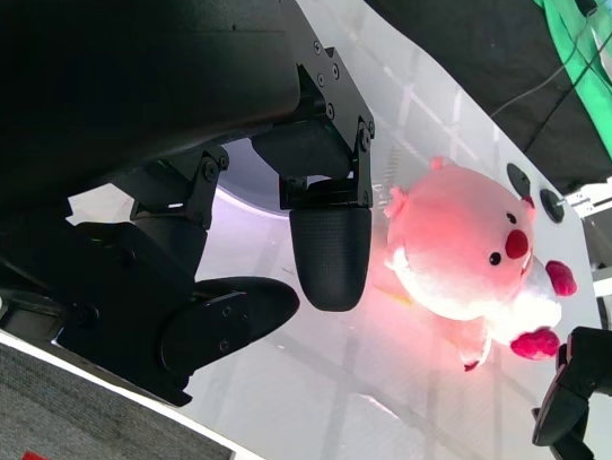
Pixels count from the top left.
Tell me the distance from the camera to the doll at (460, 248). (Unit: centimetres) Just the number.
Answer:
31.7
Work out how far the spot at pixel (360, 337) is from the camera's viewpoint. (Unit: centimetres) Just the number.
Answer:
33.4
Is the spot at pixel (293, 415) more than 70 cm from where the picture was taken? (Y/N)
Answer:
N
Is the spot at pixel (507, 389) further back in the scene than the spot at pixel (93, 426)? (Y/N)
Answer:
N
